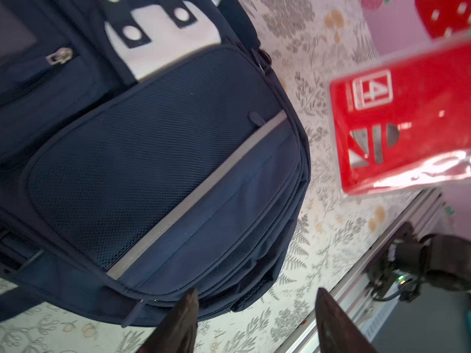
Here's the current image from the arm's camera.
sideways and vertical correction to aim the gripper at the zip at (63, 55)?
=> Left: 6.5 inches; up: 4.2 inches.
Tell me how far into the scene the zip at (63, 55) sits, measured from the camera.
=> 6.7 inches.
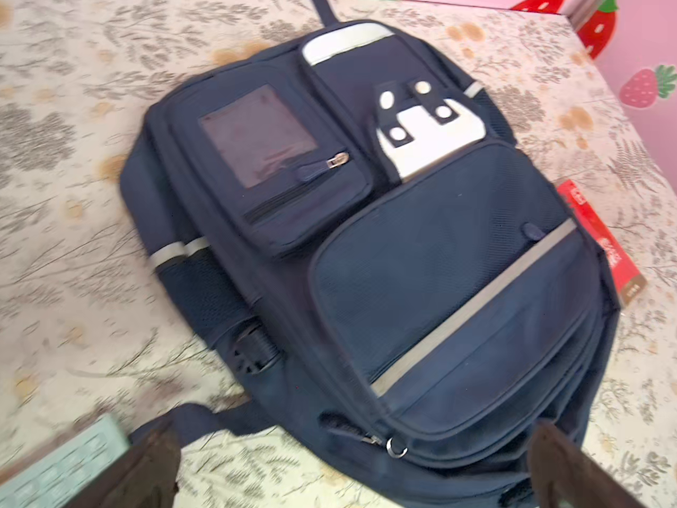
Tell me how far into the scene the bag at (376, 259) sits, measured from the camera.
=> 10.5 inches.
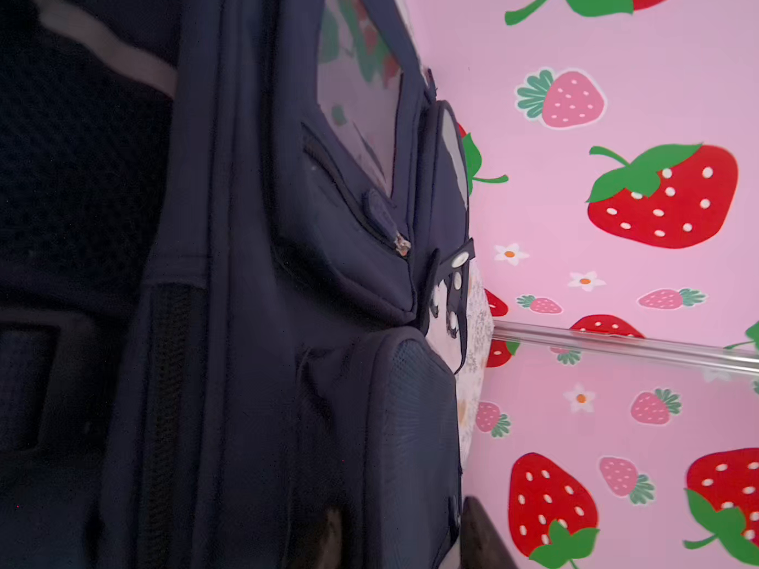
Tell me how far into the scene the pocket zip at (315, 150) sits, measured from the camera.
=> 5.1 inches.
